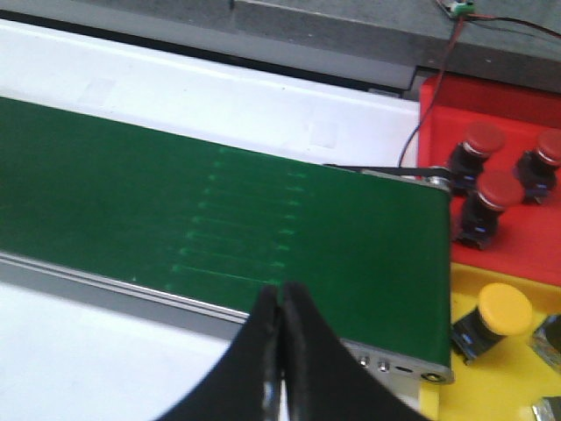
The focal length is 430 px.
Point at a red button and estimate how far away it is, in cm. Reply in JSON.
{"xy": [484, 136], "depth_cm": 39.9}
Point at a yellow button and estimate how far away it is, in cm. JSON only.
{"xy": [505, 309], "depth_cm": 30.2}
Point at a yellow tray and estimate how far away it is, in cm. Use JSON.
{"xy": [495, 389], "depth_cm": 34.3}
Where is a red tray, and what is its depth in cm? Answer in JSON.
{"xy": [524, 249], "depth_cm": 41.7}
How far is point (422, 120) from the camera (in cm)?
47.0
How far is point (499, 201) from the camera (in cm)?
35.8
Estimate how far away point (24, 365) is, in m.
0.344
